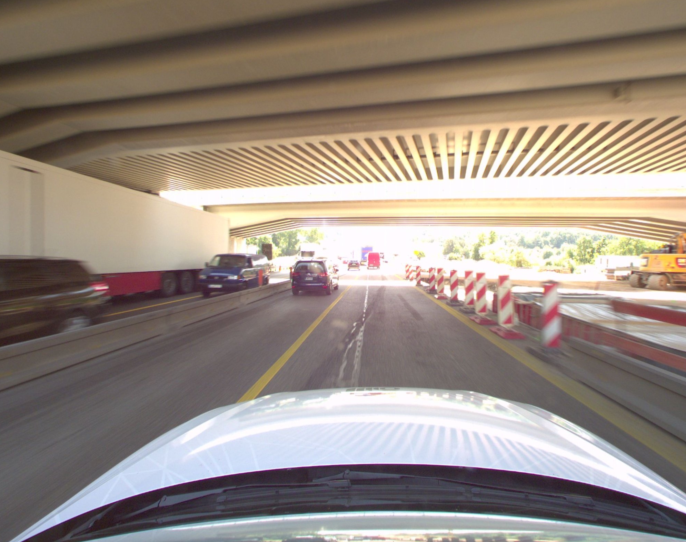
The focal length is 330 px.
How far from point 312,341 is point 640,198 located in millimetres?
29395

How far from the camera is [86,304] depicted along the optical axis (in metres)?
6.66

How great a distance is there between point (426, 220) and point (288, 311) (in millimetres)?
25429

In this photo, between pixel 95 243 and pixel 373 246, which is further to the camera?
pixel 373 246

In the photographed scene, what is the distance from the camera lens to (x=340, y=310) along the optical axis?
1052cm

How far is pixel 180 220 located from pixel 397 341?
41.0 feet

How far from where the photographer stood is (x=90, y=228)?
10526mm

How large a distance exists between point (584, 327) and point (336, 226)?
36.7m

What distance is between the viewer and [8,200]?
827 centimetres

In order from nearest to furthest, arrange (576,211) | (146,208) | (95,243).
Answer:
(95,243), (146,208), (576,211)

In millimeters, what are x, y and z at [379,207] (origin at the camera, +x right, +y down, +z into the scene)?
(3519, -5833, 30578)

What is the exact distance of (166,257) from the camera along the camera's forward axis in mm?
14267

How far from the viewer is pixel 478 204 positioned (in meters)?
27.8

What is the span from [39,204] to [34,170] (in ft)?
2.75

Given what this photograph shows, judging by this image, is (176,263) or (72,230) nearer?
(72,230)

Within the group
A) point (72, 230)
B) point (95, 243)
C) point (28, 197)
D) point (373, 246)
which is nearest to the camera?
point (28, 197)

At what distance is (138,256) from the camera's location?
1262 cm

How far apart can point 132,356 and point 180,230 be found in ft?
34.4

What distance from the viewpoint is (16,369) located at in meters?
4.59

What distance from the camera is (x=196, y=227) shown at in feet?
54.3

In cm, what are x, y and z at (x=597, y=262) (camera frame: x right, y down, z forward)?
(5798, -190, 7170)

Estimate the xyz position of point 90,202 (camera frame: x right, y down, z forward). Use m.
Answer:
(-7.45, -2.02, 10.54)

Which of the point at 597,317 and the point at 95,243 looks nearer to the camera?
the point at 597,317
